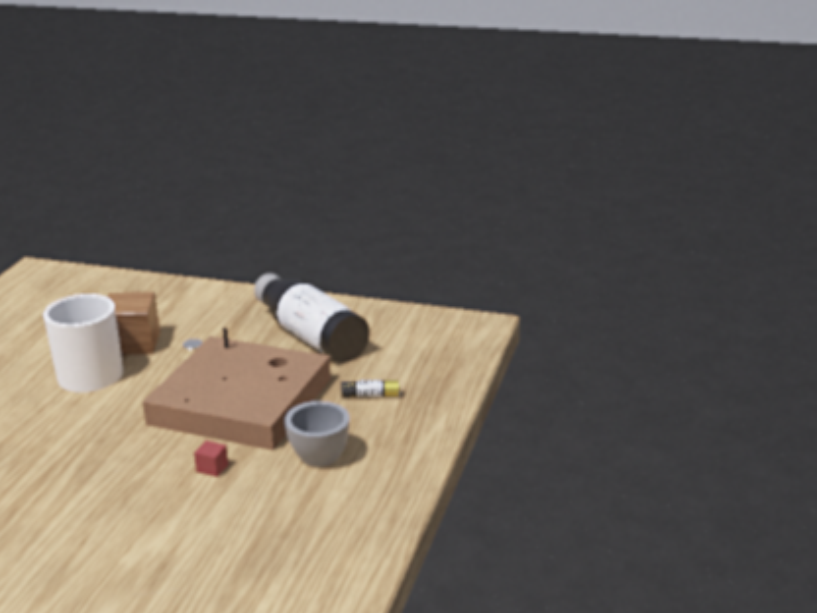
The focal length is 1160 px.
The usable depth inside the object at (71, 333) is 5.8 cm.
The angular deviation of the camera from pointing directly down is 63 degrees.
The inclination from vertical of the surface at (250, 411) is 88 degrees.
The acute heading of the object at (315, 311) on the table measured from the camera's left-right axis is 51 degrees.
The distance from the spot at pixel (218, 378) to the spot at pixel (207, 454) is 10.7 cm.
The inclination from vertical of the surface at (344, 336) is 1 degree.
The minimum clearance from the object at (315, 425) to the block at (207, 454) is 4.8 cm.
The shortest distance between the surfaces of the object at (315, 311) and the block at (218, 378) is 1.4 cm.
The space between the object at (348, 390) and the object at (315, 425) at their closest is 6.0 cm.
